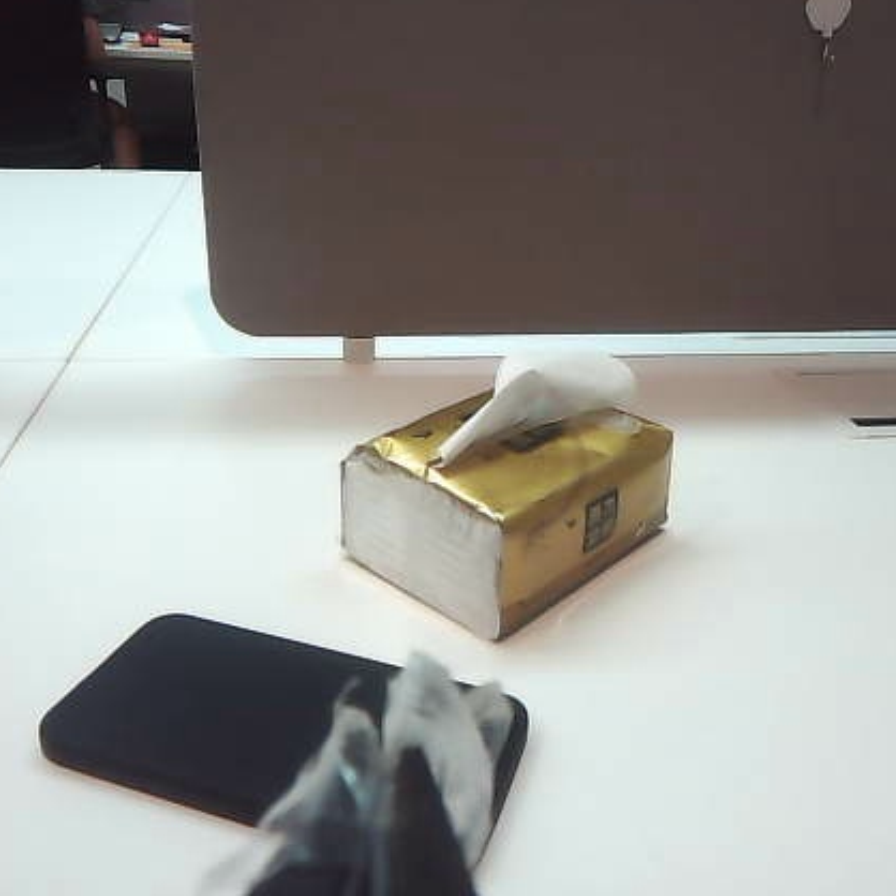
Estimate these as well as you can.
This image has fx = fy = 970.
> Distance of the gold tissue box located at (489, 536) from the gripper fingertips, in centimeters?
30.1
> Estimate how far the black phone located at (204, 714) sits to the left or right of the gripper tips. [centimeters] Count left as positive.
+9.0
